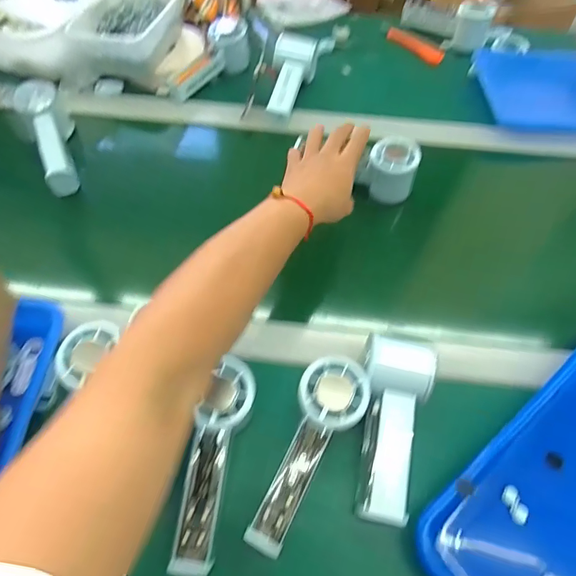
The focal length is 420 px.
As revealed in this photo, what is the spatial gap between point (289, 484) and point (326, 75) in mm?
596

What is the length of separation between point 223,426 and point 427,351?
0.186 meters

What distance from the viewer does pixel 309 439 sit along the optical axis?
0.345 metres

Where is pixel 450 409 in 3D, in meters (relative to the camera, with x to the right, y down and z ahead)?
(0.214, 0.160, 0.550)

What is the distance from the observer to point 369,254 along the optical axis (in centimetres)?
191.5

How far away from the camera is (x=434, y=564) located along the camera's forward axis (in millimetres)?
317

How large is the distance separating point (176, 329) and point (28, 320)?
0.804 feet

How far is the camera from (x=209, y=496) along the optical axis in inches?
12.78

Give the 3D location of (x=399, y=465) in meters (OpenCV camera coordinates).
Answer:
(0.094, 0.149, 0.349)

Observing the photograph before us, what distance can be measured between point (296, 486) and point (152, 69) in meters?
0.578

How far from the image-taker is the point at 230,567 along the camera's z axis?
13.63 inches

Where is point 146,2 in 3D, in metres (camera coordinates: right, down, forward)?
(-0.214, -0.434, 0.634)

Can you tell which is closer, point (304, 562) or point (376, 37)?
point (304, 562)

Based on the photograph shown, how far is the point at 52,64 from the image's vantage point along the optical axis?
1.931 ft

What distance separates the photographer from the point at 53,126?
52.4cm

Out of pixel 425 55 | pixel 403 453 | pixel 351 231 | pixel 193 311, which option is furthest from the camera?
pixel 351 231

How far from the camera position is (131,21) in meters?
0.595

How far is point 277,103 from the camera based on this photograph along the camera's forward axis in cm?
57.7

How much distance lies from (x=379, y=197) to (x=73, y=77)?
47.9 cm

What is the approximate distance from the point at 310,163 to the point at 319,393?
225 mm

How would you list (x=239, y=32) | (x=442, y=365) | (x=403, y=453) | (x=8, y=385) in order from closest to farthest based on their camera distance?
(x=403, y=453)
(x=8, y=385)
(x=442, y=365)
(x=239, y=32)

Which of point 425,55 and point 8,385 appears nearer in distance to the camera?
point 8,385

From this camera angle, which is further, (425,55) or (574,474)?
(425,55)
